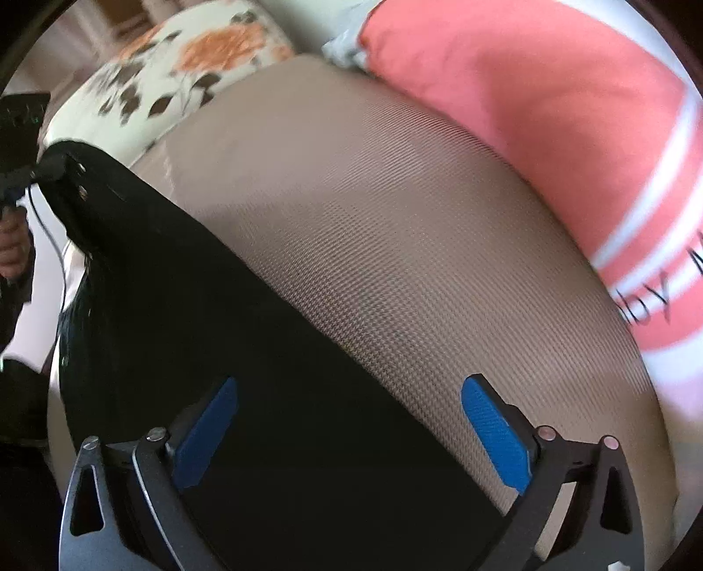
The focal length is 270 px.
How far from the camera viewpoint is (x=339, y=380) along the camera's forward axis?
0.472 feet

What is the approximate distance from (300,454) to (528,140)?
223mm

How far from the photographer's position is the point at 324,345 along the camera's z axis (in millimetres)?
152

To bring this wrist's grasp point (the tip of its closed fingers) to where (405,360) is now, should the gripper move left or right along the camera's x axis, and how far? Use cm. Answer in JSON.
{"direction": "right", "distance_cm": 2.9}

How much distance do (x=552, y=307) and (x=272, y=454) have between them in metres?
0.186

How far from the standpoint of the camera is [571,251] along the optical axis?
0.451 feet

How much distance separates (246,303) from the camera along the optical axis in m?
0.164

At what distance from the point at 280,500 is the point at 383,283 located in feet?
0.463

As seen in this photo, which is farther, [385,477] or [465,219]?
[465,219]

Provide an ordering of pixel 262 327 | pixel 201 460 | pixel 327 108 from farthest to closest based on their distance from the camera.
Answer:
pixel 327 108, pixel 262 327, pixel 201 460

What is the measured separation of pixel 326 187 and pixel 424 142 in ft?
0.300

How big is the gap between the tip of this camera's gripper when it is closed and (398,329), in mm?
37

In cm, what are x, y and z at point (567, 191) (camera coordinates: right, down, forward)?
(12.1, -5.9, 10.6)

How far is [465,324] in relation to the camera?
141 mm

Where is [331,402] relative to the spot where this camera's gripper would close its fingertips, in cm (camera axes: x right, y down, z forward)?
(-1.1, 2.0, 1.0)

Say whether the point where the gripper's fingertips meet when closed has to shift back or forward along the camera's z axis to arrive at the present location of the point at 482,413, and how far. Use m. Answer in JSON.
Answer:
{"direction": "back", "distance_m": 0.042}

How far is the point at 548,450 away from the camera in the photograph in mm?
53

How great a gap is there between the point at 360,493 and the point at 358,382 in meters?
0.063

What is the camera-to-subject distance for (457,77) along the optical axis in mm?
134

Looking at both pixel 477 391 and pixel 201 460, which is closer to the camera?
pixel 201 460

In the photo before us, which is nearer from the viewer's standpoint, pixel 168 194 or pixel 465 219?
pixel 465 219

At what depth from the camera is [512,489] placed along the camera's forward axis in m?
0.103

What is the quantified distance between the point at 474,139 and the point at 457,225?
0.097 meters

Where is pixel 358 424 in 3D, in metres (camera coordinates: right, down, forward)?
(0.005, 0.067, 0.133)

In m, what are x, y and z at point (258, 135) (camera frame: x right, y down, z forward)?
(-0.098, -0.175, 0.241)

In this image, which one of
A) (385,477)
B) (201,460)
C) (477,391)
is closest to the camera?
(201,460)

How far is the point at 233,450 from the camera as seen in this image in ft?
0.425
